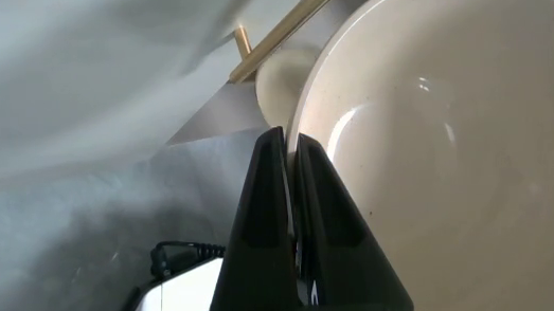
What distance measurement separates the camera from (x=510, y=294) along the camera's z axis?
0.143 metres

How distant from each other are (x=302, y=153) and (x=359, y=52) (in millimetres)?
57

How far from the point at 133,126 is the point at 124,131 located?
0.062 ft

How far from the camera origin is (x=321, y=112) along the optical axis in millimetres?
139

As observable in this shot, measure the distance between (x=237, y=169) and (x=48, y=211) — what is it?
0.416 m

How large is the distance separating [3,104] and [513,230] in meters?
0.300

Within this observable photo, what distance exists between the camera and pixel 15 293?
1.922 ft

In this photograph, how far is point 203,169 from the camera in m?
0.814

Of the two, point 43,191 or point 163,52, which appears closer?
point 163,52

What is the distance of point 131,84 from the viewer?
26.6cm

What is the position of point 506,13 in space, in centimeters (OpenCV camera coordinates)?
(8.4, -5.2, 12.8)

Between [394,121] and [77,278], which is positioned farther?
[77,278]

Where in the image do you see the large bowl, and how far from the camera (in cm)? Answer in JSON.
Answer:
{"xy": [454, 145], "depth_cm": 16.5}

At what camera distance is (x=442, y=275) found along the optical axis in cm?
15.3

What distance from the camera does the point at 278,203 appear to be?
0.279 feet

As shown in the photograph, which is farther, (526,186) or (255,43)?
(255,43)

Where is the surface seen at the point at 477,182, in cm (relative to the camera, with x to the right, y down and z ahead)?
(9.4, 1.3, 16.3)

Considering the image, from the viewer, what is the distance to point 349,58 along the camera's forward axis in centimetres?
13.3
